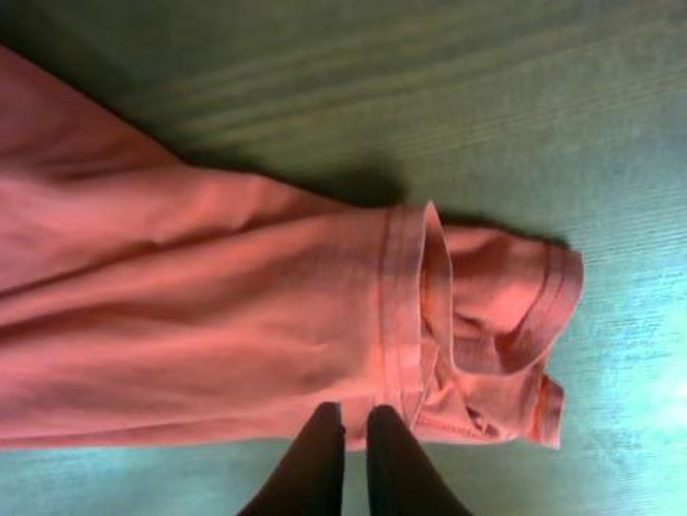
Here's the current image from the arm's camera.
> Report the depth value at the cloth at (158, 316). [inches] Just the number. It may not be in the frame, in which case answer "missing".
9.1
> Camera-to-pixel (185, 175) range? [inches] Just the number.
8.6
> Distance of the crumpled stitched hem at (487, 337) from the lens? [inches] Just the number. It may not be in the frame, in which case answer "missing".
8.5
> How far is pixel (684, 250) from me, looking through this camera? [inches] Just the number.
7.9
